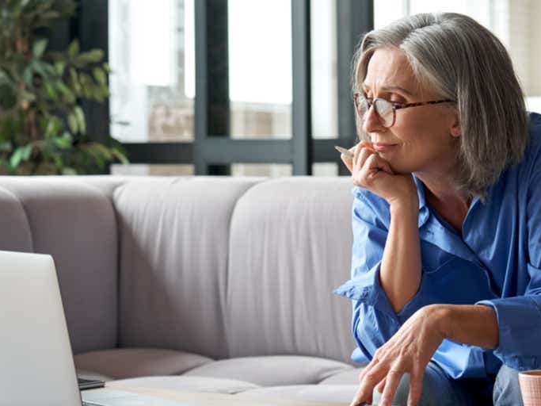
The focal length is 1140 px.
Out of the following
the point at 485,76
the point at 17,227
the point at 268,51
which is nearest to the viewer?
the point at 485,76

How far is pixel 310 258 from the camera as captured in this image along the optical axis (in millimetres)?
2924

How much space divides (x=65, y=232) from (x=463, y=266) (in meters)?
1.48

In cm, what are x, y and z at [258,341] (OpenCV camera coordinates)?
(-3, 36, 299)

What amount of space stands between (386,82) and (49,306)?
69 cm

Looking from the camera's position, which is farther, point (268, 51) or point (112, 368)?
point (268, 51)

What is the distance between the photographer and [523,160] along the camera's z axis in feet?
5.78

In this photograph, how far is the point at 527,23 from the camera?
9324mm

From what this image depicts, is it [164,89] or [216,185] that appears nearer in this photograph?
[216,185]

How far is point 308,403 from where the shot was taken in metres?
1.52

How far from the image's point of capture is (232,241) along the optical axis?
10.0 feet

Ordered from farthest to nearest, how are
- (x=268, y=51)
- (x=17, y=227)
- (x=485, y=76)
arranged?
1. (x=268, y=51)
2. (x=17, y=227)
3. (x=485, y=76)

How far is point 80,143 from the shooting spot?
4.38 m

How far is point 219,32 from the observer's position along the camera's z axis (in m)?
4.19

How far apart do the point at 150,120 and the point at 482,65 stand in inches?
111

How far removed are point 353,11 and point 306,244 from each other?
1.45 metres

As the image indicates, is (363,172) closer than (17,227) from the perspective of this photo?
Yes

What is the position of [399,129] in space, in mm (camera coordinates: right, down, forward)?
(199, -113, 1762)

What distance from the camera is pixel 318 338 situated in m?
2.90

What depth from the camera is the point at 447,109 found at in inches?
69.7

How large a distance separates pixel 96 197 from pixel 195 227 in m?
0.30

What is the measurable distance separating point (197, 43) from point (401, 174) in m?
2.45

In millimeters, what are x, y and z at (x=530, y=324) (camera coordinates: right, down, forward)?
(366, 171, 1605)
